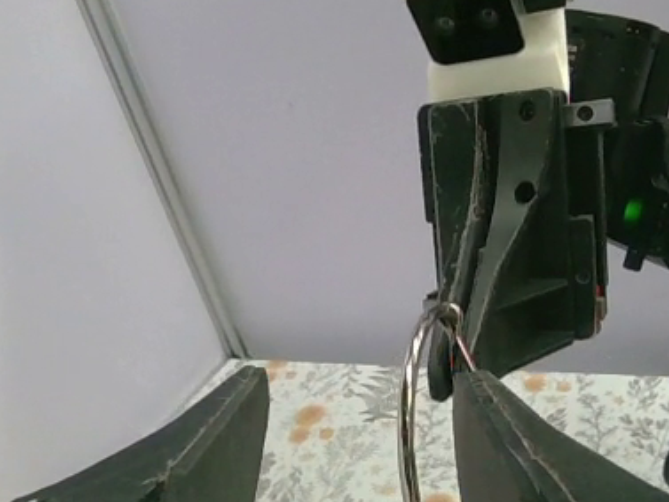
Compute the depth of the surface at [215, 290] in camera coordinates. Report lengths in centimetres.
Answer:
roughly 113.9 centimetres
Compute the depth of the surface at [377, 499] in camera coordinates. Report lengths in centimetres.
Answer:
roughly 75.1 centimetres
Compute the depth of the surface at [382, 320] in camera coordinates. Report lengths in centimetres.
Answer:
roughly 101.8 centimetres
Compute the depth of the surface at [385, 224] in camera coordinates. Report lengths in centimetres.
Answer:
roughly 94.2 centimetres
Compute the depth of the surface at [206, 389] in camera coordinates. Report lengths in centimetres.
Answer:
roughly 109.0 centimetres
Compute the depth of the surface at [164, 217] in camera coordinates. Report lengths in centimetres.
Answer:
roughly 108.3 centimetres
